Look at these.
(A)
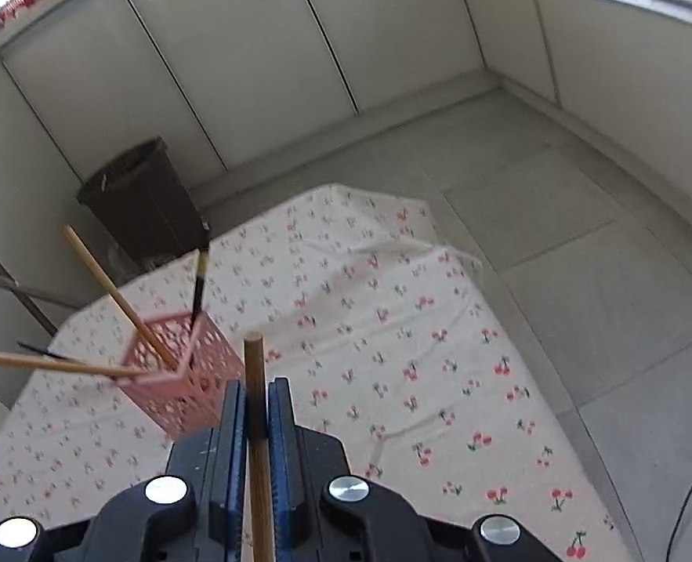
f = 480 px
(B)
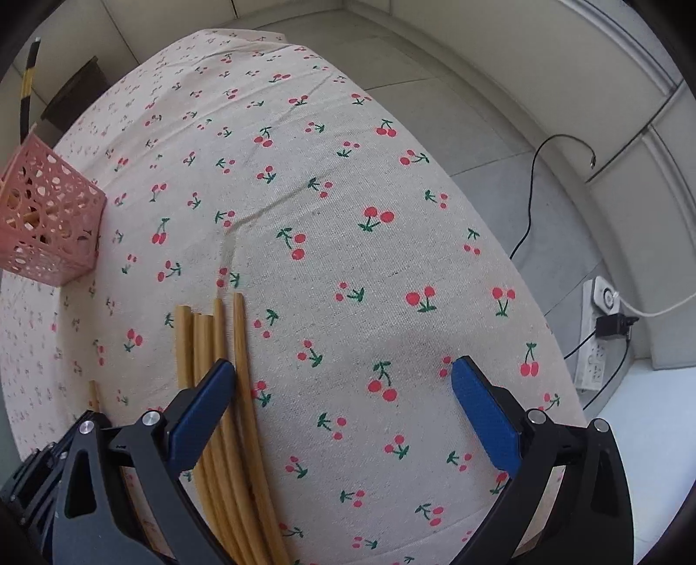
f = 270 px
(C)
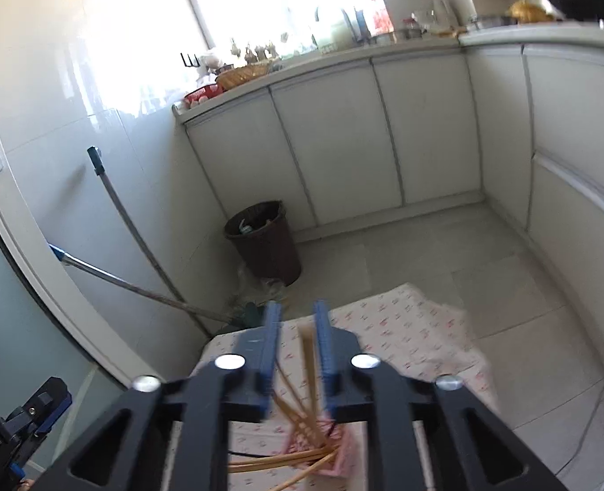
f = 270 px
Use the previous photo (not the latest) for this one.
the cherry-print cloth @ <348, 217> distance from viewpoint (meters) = 0.13
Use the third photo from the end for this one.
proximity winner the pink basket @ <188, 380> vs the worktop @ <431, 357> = pink basket
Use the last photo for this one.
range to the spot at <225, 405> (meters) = 0.07
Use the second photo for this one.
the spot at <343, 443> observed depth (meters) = 0.11
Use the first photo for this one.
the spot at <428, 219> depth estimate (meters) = 0.62
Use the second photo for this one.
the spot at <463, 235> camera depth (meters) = 0.12
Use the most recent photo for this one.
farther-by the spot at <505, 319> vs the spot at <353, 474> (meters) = 0.34
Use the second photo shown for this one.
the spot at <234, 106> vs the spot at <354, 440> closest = spot at <354, 440>
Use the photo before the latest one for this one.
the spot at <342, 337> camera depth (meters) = 0.12
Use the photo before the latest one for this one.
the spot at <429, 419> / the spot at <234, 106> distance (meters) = 0.24
